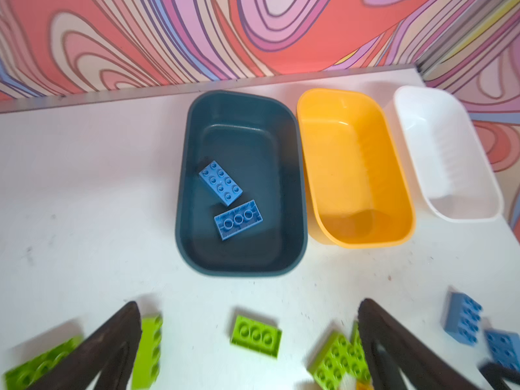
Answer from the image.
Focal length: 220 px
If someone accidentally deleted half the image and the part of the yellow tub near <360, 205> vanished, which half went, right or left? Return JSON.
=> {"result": "right"}
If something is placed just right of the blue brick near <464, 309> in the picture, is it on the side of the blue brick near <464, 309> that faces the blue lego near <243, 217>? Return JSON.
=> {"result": "no"}
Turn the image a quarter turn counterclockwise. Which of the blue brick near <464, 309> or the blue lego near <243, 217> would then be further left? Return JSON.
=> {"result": "the blue lego"}
